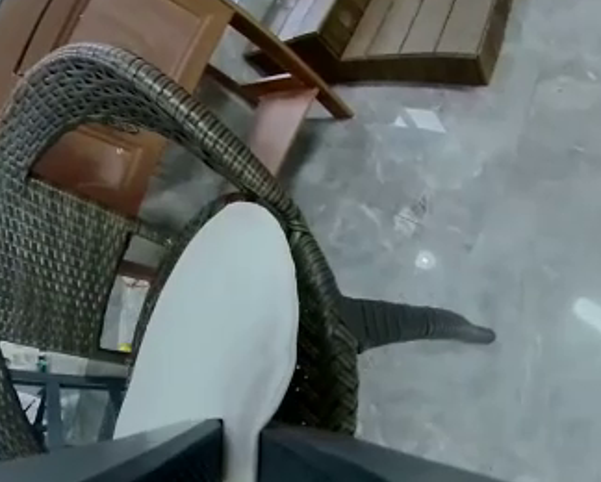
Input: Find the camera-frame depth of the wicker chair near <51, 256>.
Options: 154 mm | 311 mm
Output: 311 mm
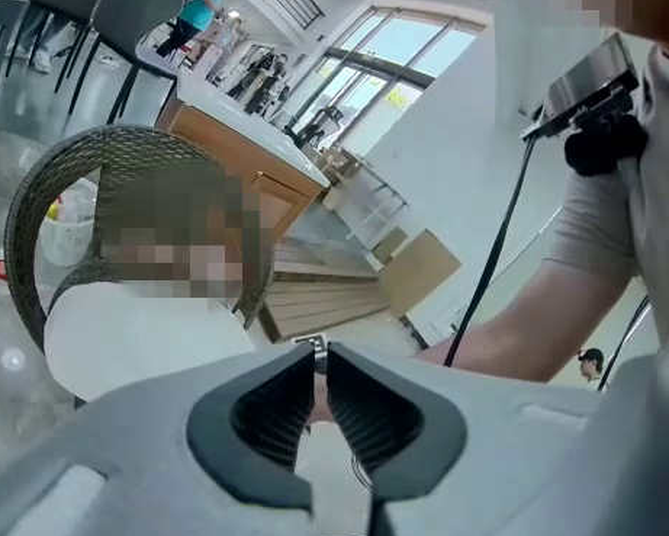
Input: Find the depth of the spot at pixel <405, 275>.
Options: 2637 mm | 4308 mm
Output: 2637 mm
